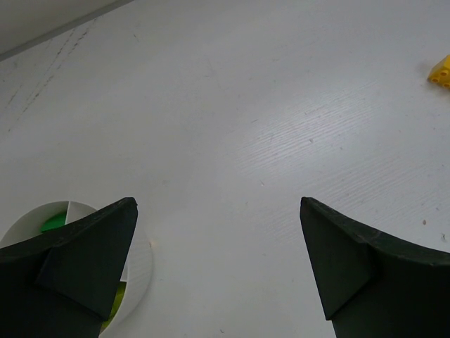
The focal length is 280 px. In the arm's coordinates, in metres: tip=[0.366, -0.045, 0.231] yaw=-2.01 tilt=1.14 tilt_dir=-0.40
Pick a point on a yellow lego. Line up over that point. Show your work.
Yellow lego: at (439, 77)
Spot straight below the gripper: (236, 225)
Offset right in the image ≈ 0.278 m
Offset up in the image ≈ 0.190 m
Image right, in the arm's axes = (cos(yaw), sin(yaw)) = (cos(-2.01), sin(-2.01)) = (-0.425, -0.905)
Image up, in the arm's axes = (-sin(yaw), cos(yaw)) = (0.905, -0.425)
Move = offset right × image right + offset up × image up = 0.278 × (-0.425, -0.905) + 0.190 × (0.905, -0.425) = (0.054, -0.332) m
Goal = tip + move = (0.366, -0.045) + (0.054, -0.332) = (0.420, -0.377) m
Length of the move = √(0.054² + (-0.332)²) = 0.336 m
Lined up before the move (within 0.02 m)? 0.336 ≥ 0.02, so no
